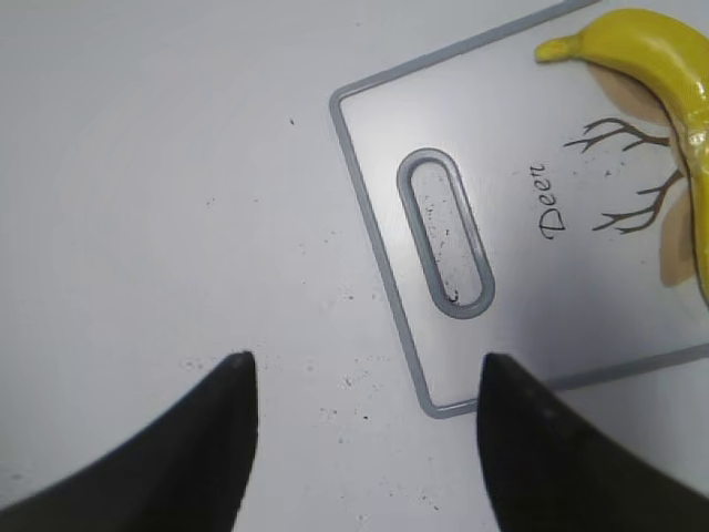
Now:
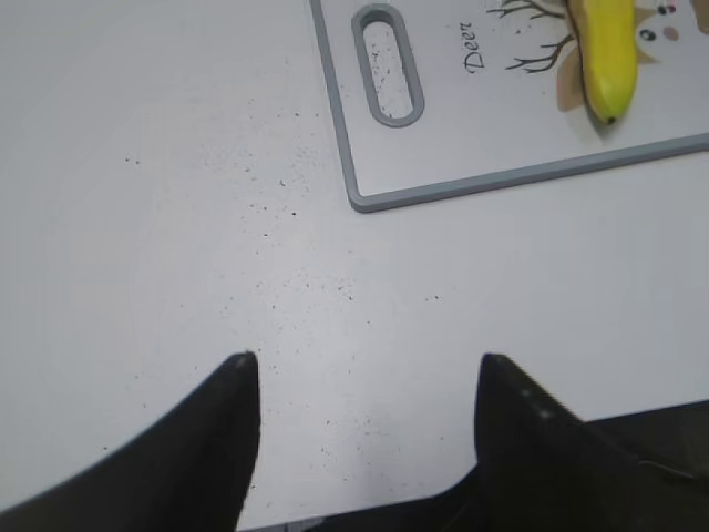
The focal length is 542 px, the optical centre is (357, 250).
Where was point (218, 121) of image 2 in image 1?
[273, 311]
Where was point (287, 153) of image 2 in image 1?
[349, 347]
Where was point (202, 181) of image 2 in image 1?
[270, 381]
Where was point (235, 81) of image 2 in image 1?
[281, 261]
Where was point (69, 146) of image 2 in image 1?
[139, 347]
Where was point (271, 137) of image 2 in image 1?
[330, 329]
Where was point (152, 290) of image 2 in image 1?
hidden
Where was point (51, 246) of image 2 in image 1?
hidden
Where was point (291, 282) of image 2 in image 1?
[374, 491]
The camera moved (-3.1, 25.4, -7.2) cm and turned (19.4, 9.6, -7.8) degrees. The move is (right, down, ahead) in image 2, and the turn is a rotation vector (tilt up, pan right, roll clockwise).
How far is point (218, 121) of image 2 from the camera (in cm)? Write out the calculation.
In image 1: (273, 311)
Lens distortion: small
With the camera's turn undone = (273, 311) rotated by (-19.4, -9.6, 7.8) degrees = (139, 498)
Disparity in y = 498 - 121 = 377 px
Pixels from centre = 498 - 250 = 248 px
Depth = (focal length * move down - pixels from centre * move ahead) / disparity = (542 * 25.4 - 248 * (-7.2)) / 377 = (13766.8 - (-1785.6)) / 377 = 15552.4 / 377 = 41.3 cm
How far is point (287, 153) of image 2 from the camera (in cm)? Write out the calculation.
In image 1: (349, 347)
Lens distortion: small
With the camera's turn undone = (349, 347) rotated by (-19.4, -9.6, 7.8) degrees = (220, 552)
Disparity in y = 552 - 153 = 399 px
Pixels from centre = 552 - 250 = 302 px
Depth = (focal length * move down - pixels from centre * move ahead) / disparity = (542 * 25.4 - 302 * (-7.2)) / 399 = (13766.8 - (-2174.4)) / 399 = 15941.2 / 399 = 40.0 cm
